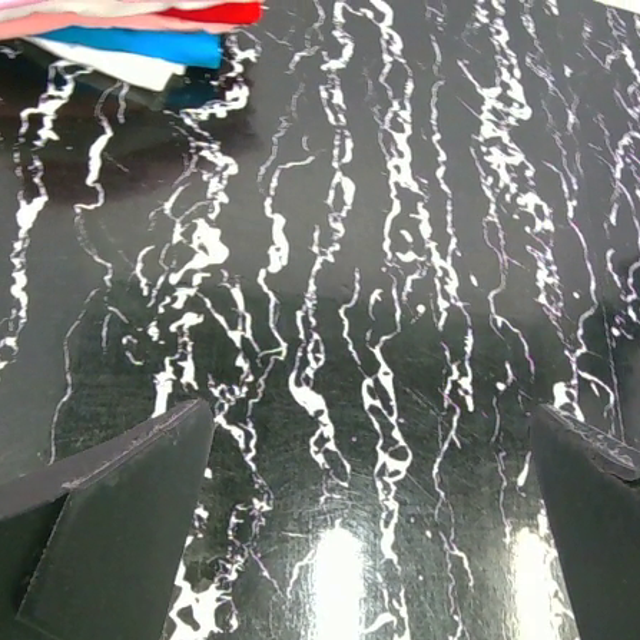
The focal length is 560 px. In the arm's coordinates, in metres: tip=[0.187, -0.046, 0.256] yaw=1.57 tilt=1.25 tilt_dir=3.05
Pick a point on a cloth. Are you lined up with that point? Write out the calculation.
Cloth: pixel (182, 49)
Going straight down, the gripper lands at: (272, 508)
Offset right in the picture ≈ -0.104 m
Offset up in the picture ≈ 0.354 m
Picture right, in the arm's axes = (cos(yaw), sin(yaw)) = (cos(1.57), sin(1.57)) = (0.001, 1.000)
Picture up, in the arm's axes = (-sin(yaw), cos(yaw)) = (-1.000, 0.001)
Move = offset right * picture right + offset up * picture up = -0.104 * (0.001, 1.000) + 0.354 * (-1.000, 0.001) = (-0.354, -0.104) m
New position = tip + move = (0.187, -0.046) + (-0.354, -0.104) = (-0.167, -0.150) m
Distance to move = sqrt((-0.354)^2 + (-0.104)^2) = 0.369 m
Lined up (within 0.02 m)? 0.369 >= 0.02, so no
